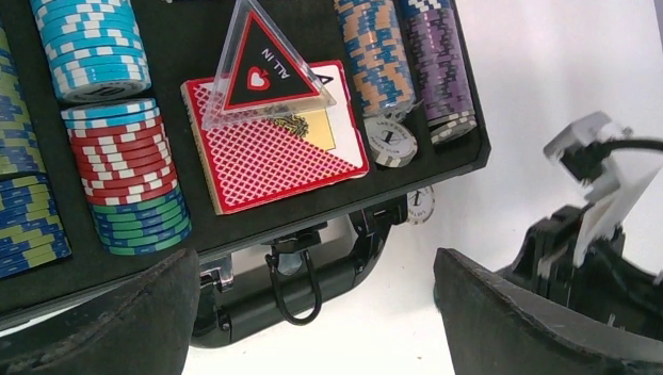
Measured from the camera, the farther of the point at (298, 309) and the point at (47, 255) is the point at (298, 309).
From the viewpoint of this photo, the point at (488, 19) is 43 cm away.
Of the point at (402, 101) and the point at (275, 95), nearest the camera position is the point at (275, 95).
The point at (148, 360) lies at roughly 10 cm from the camera.
The range from the camera to the point at (308, 22) is 26 cm.
Measured point to point, the point at (298, 309) and the point at (488, 19) are 32 cm apart.
